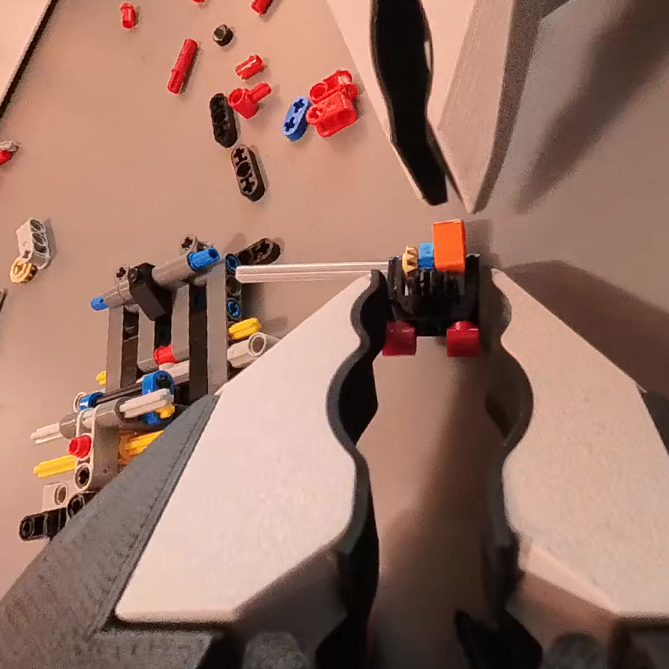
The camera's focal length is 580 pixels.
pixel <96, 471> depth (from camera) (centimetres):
16.6
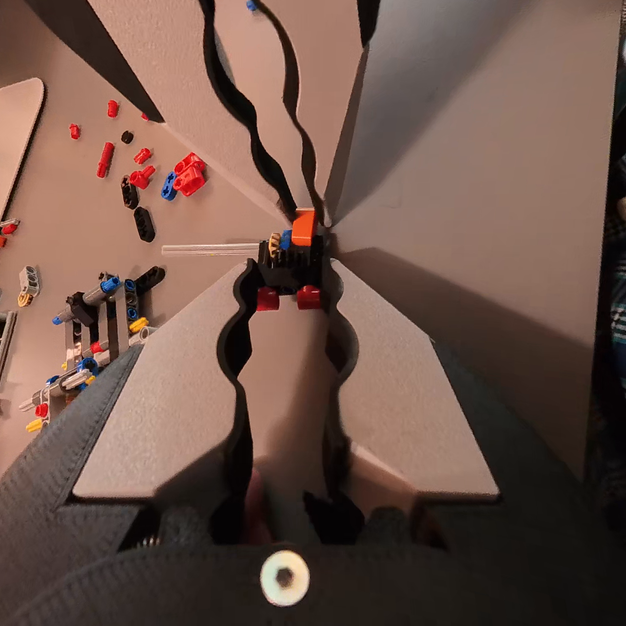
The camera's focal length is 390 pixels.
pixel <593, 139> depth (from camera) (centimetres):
12.3
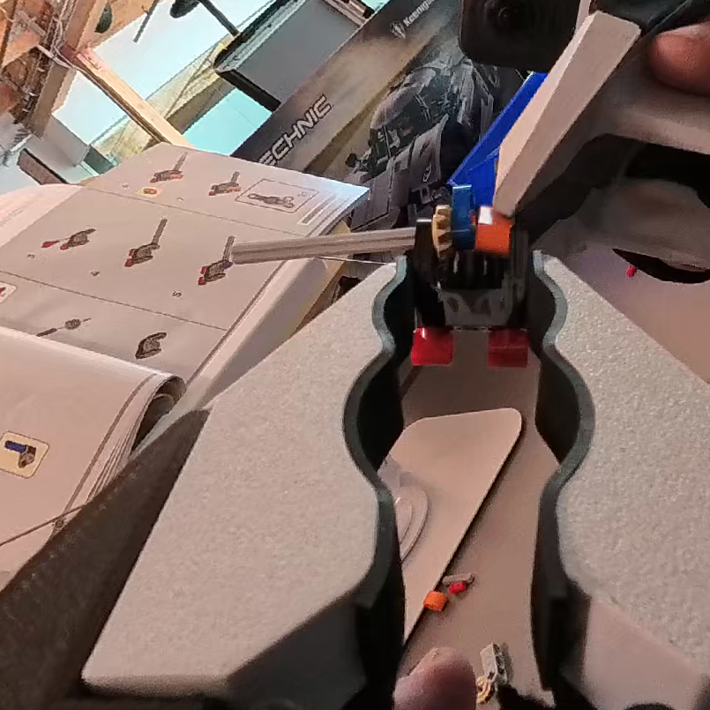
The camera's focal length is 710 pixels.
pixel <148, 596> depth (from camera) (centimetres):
7.5
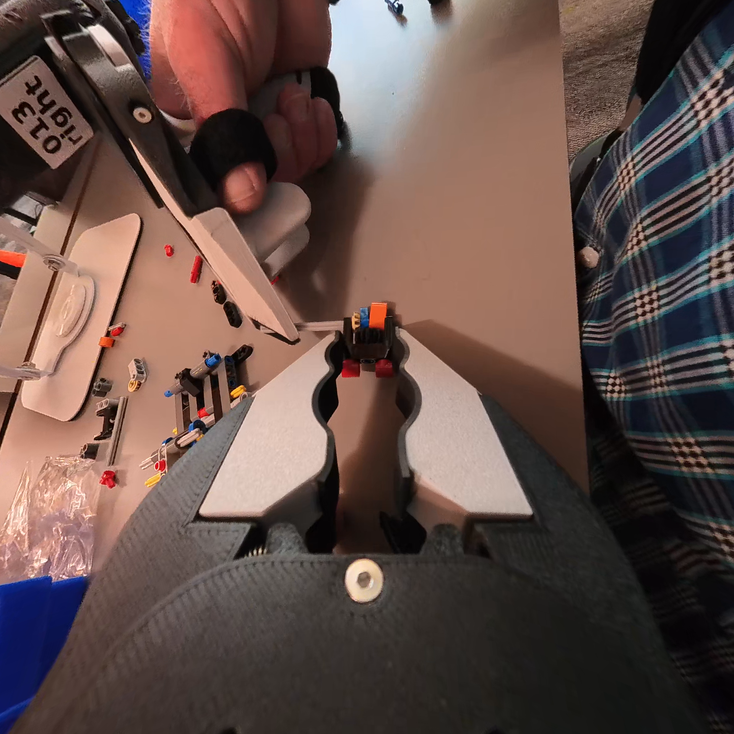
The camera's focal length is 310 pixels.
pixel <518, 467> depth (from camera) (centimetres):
7.2
